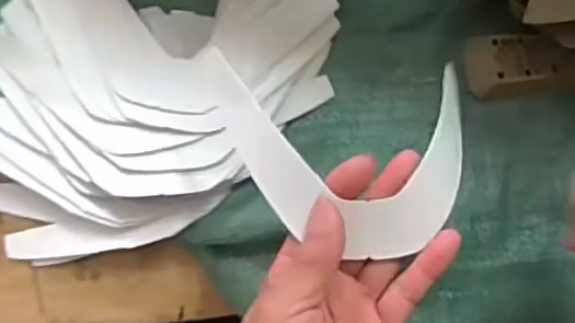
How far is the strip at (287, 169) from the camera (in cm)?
31.9
